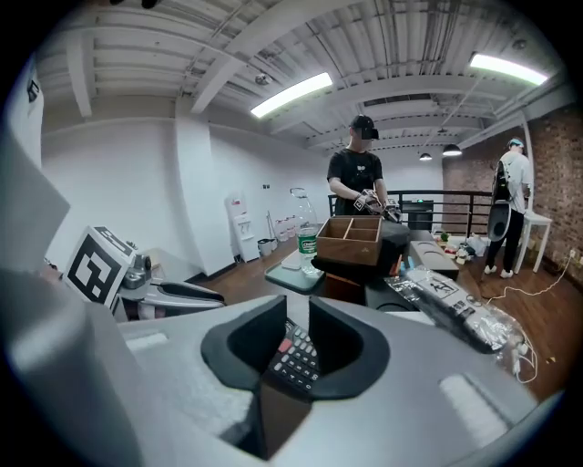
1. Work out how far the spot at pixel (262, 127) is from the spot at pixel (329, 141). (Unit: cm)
221
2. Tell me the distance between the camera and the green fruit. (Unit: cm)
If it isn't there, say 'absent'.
absent
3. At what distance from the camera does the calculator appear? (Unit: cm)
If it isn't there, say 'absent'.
21
